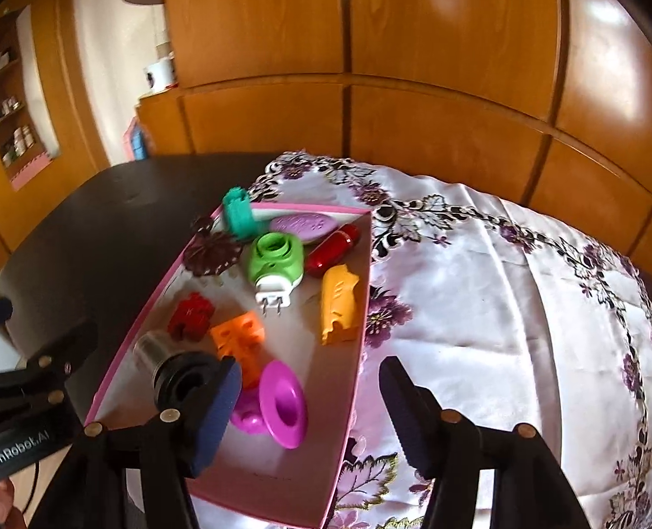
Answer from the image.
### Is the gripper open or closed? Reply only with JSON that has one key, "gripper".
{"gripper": "open"}

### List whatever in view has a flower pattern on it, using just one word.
Tablecloth

### What's nearer the camera in this picture, the white flowered cloth at (519,310) or pixel (247,367)?
pixel (247,367)

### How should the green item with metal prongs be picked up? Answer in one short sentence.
Grip it by its green body and avoid bending the prongs.

### For the log: distance between the pink tray at (271,482) and the white flowered cloth at (519,310)?
~0.289 m

